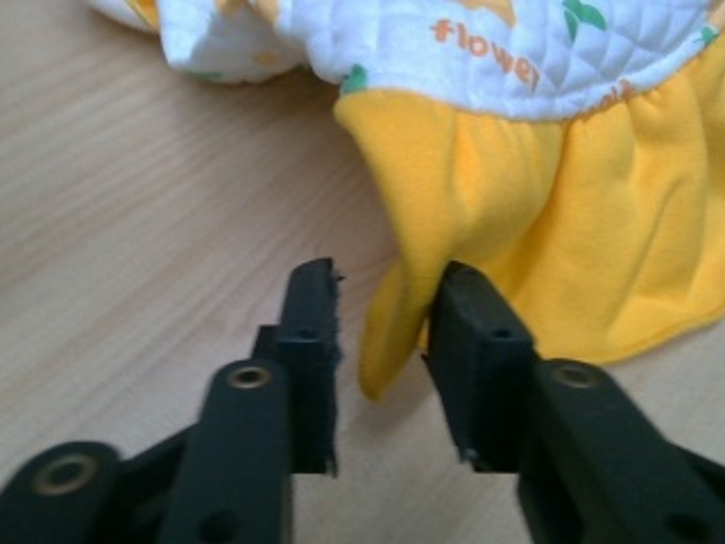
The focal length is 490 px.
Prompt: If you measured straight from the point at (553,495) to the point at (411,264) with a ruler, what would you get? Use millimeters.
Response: 45

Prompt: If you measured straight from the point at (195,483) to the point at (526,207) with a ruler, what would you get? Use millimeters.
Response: 92

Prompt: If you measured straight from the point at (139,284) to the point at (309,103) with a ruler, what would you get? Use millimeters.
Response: 91

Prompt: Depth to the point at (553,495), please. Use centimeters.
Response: 6.8

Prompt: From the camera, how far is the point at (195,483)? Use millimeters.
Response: 52

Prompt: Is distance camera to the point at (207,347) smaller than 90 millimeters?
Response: no

